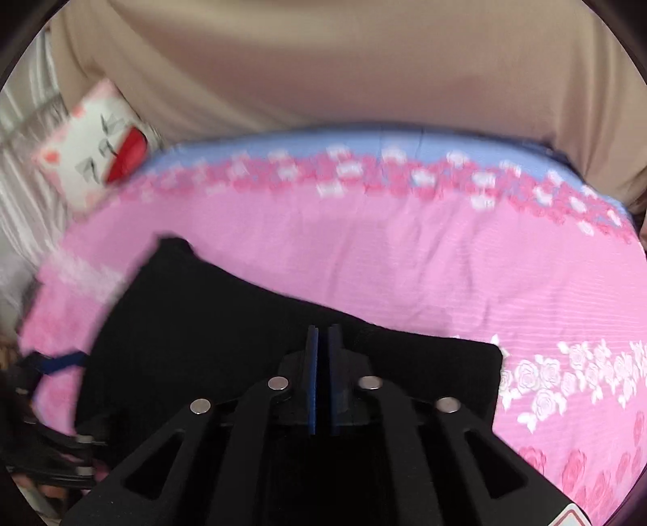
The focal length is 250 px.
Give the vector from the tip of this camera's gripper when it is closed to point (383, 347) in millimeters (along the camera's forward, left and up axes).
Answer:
(3, -31, -5)

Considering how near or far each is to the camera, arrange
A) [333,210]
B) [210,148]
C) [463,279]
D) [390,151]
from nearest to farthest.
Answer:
[463,279], [333,210], [390,151], [210,148]

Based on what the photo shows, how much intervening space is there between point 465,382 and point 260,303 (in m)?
0.136

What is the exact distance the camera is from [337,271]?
223 millimetres

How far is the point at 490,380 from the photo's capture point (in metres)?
0.112

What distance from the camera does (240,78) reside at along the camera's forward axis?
13.13 inches

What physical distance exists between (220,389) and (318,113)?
1.513 feet

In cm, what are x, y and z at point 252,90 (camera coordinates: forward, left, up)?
(36.0, 13.3, 33.3)

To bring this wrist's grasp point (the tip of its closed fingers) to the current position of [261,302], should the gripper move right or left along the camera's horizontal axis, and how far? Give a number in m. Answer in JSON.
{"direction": "left", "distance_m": 0.044}

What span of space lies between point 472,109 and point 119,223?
67.8 cm

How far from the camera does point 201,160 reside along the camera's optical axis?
466 millimetres

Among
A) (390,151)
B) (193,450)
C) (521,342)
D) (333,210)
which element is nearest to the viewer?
(193,450)

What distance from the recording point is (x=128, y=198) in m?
0.431

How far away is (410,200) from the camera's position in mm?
279

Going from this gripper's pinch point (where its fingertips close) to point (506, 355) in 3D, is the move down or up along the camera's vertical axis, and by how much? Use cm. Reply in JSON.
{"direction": "down", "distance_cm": 2.9}

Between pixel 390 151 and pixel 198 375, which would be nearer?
pixel 198 375

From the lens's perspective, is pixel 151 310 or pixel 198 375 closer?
pixel 198 375

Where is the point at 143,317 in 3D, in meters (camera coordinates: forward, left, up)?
(0.165, 0.150, -0.037)

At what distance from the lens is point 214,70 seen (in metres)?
0.318

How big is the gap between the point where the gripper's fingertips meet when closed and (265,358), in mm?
41

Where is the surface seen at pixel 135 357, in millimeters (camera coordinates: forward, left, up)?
(144, 146, -66)

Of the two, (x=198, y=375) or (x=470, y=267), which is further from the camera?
(x=470, y=267)

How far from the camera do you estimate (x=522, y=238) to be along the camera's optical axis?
0.220 meters

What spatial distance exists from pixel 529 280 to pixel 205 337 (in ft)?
0.935

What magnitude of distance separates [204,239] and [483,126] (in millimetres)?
493

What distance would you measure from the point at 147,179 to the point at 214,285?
514mm

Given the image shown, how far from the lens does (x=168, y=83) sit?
0.346 metres
